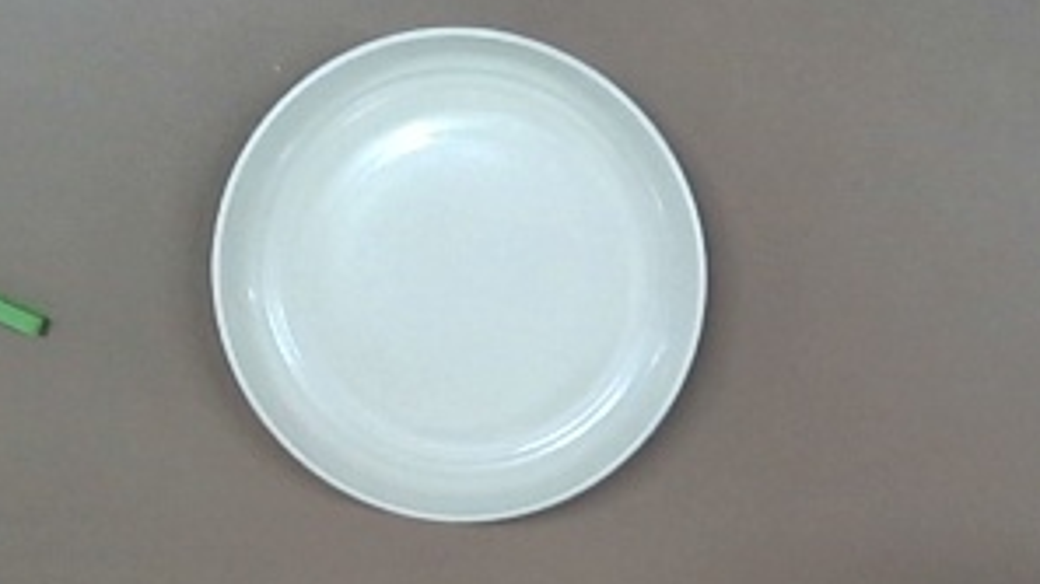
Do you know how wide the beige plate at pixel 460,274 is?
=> 201 mm
